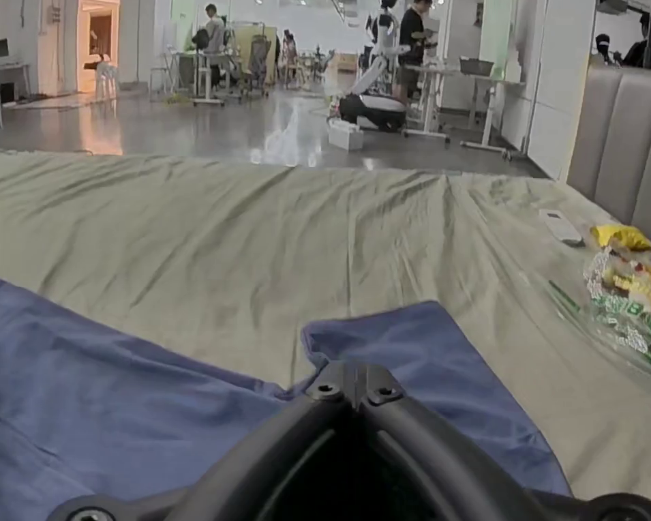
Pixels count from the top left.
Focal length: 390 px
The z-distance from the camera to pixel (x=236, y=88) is 575.2 cm.
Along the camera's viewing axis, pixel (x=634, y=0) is 537.0 cm out.
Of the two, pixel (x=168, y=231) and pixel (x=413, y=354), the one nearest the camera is pixel (x=413, y=354).
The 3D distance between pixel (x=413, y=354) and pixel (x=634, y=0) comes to 1024.6 cm.
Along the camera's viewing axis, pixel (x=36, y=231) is 55.4 cm out.
